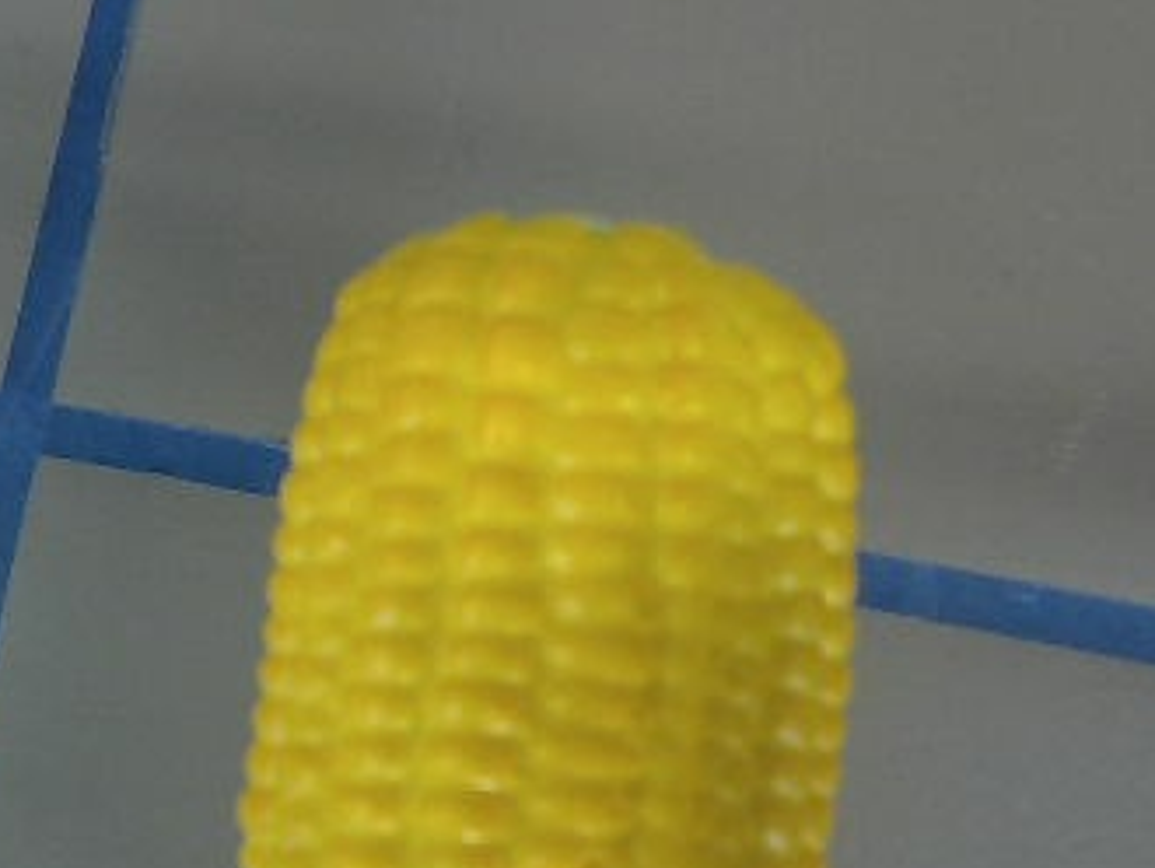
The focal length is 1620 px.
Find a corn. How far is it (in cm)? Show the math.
Position in the image: (554, 677)
Endpoints: (246, 777), (822, 852)
Span in pixels = sqrt((822 - 246)^2 + (852 - 777)^2) = 581 px
Actual span ≈ 5.0 cm
Depth = focal length * actual span / span in pixels = 1620 * 5.0 / 581 = 13.9 cm
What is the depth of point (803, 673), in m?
0.14
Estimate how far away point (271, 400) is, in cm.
29.4
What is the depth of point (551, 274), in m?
0.14
